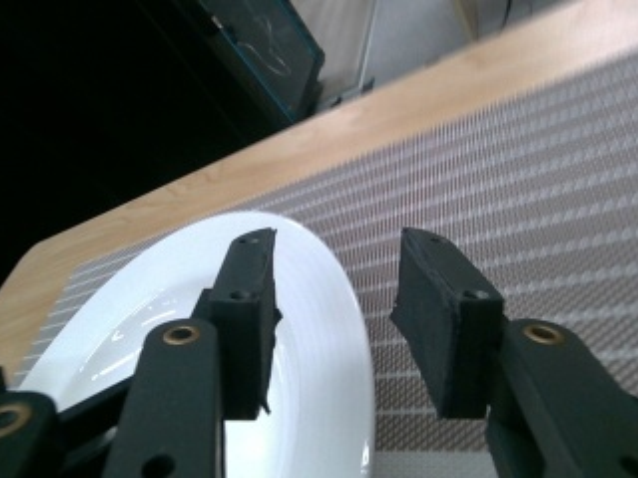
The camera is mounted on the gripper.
Estimate how far the spot at pixel (397,72) lies from the spot at pixel (254,68) in the physical scene. Answer in meters.
~0.52 meters
Estimate how far the spot at pixel (487,224) lies from the spot at pixel (154,164) in the physical scene. Answer in meters.
~1.36 meters
Estimate how far the spot at pixel (76,178) lies from the spot at pixel (535,295) in the physical scene. Answer in meters.
~1.36 meters
Estimate how far from the lens the spot at pixel (487,224) is. Answer in meters.
Approximately 0.17 meters.
Compute the depth of the spot at pixel (250,357) in camera coordinates. Answer in meters.
Approximately 0.07 meters.
3 meters — is the spot at pixel (76,178) closer than that to the camera?
yep
How far away from the viewer does the spot at pixel (397,72) sit in meters?
I'd say 1.56 meters.
